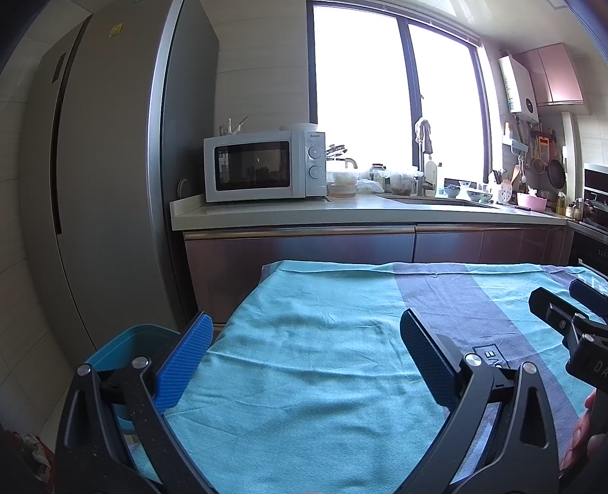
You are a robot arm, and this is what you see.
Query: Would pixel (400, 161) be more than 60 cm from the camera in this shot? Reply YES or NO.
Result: YES
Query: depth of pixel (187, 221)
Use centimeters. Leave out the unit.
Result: 62.9
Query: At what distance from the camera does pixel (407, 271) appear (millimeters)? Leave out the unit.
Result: 422
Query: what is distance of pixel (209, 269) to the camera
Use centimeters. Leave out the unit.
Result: 67.8
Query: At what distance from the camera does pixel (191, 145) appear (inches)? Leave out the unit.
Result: 30.9
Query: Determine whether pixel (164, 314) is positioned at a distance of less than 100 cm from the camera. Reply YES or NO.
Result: YES
